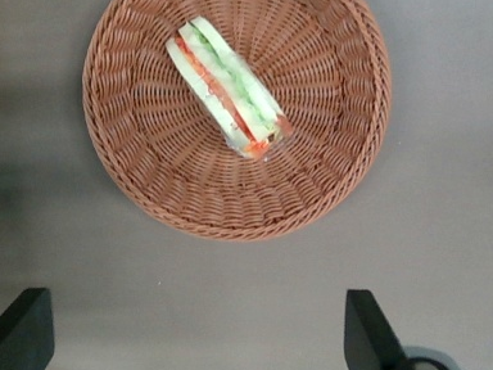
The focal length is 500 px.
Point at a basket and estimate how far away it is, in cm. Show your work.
Pixel: (301, 25)
Edge pixels: (84, 89), (389, 89)
Apparent span = 389 - 84 = 305 px
Real span: about 29.1 cm
Distance from the camera = focal length * real span / apparent span = 500 * 29.1 / 305 = 47.7 cm
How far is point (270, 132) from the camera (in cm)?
41.5
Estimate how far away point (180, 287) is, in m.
0.593
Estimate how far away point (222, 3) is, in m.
0.494
